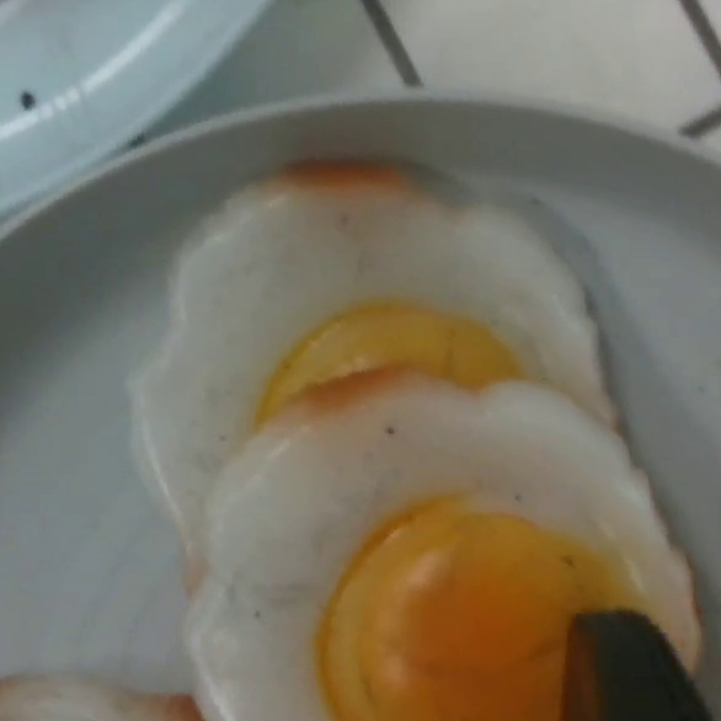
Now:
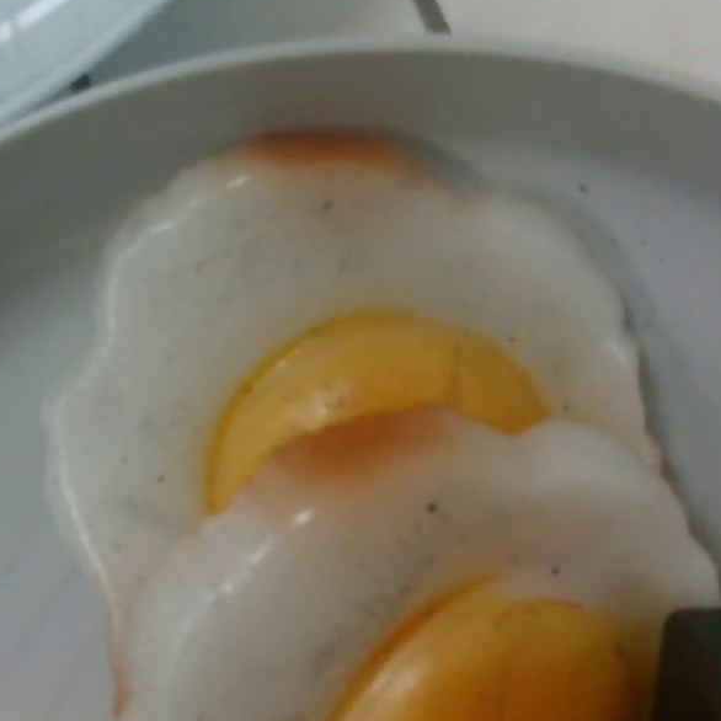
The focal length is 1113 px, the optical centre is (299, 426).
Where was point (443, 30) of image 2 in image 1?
[417, 82]
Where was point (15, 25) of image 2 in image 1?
[81, 89]
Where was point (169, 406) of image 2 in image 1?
[224, 382]
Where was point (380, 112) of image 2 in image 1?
[383, 147]
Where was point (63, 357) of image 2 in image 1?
[134, 349]
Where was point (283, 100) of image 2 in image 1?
[309, 140]
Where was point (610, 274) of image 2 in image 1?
[563, 265]
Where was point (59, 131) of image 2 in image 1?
[137, 169]
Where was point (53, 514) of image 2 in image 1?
[128, 476]
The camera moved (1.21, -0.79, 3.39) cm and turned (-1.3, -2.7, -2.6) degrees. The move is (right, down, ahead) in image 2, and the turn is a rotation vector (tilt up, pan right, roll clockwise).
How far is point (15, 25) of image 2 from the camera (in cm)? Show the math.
Match in image 1: (81, 89)
Lens distortion: small
Without the rotation = (81, 89) rotated by (1.3, 2.7, 2.6) degrees = (150, 56)
Disparity in x = 150 - 15 = 135 px
Pixels from centre = 150 - 299 = -149 px
Depth = (focal length · move right - pixels from centre · move ahead) / disparity = (1113 · 1.21 - (-149) · 3.39) / 135 = (1346.73 - (-505.11)) / 135 = 1851.84 / 135 = 13.7 cm
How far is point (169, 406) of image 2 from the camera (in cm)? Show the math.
Match in image 1: (224, 382)
Lens distortion: small
Without the rotation = (224, 382) rotated by (1.3, 2.7, 2.6) degrees = (279, 355)
Disparity in x = 279 - 169 = 110 px
Pixels from centre = 279 - 299 = -20 px
Depth = (focal length · move right - pixels from centre · move ahead) / disparity = (1113 · 1.21 - (-20) · 3.39) / 110 = (1346.73 - (-67.8)) / 110 = 1414.53 / 110 = 12.9 cm
